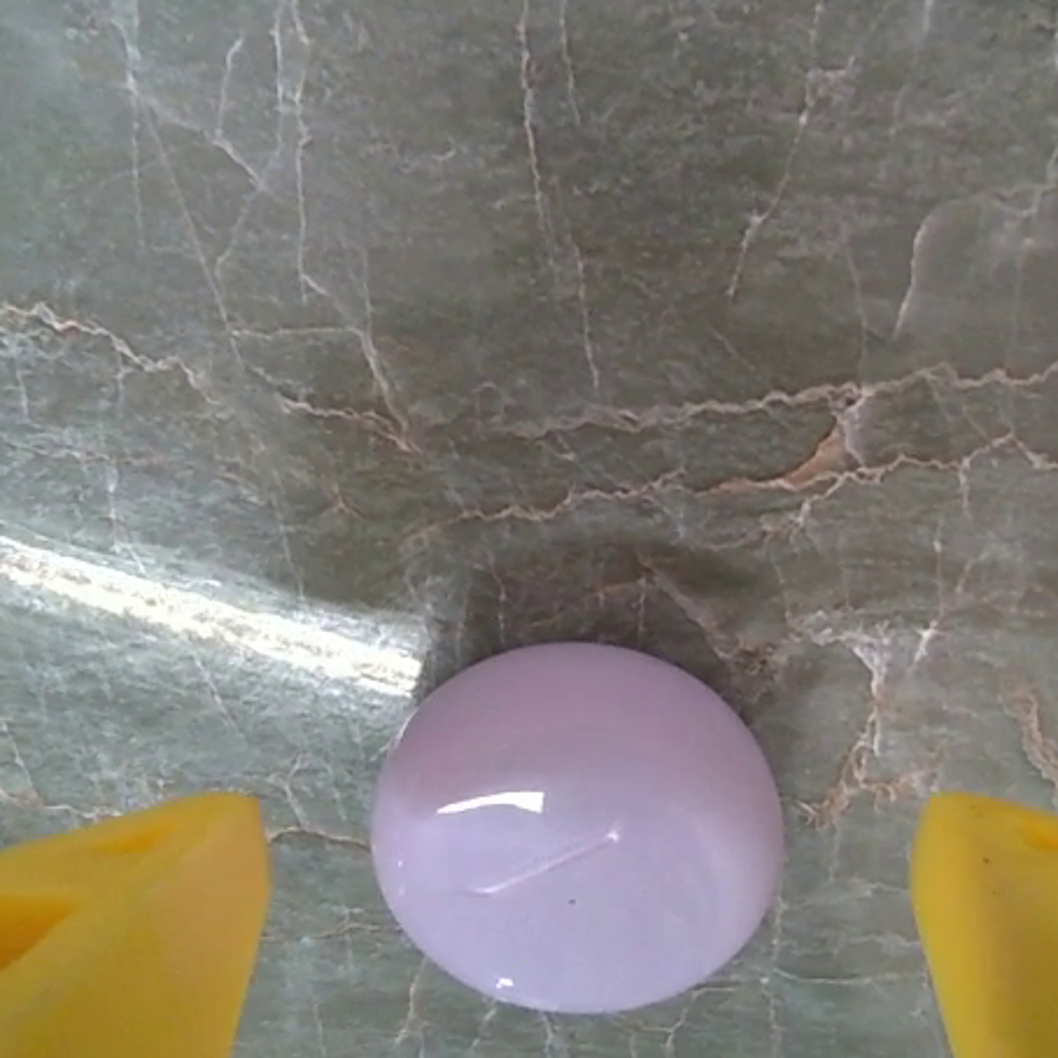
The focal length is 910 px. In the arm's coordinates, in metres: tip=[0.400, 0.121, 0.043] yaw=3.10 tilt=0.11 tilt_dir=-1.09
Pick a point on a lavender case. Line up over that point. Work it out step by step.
Lavender case: at (576, 826)
Going straight down, the gripper lands at: (591, 795)
Gap right in the picture ≈ -0.002 m
Gap up in the picture ≈ -0.004 m
Picture right, in the arm's axes = (cos(yaw), sin(yaw)) = (cos(3.10), sin(3.10)) = (-0.999, 0.042)
Picture up, in the arm's axes = (-sin(yaw), cos(yaw)) = (-0.042, -0.999)
Move = gap right × picture right + gap up × picture up = -0.002 × (-0.999, 0.042) + (-0.004) × (-0.042, -0.999) = (0.002, 0.004) m
New position = tip + move = (0.400, 0.121) + (0.002, 0.004) = (0.402, 0.125) m
Length of the move = √(0.002² + 0.004²) = 0.004 m
Lined up before the move (within 0.02 m)? 0.004 < 0.02, so yes
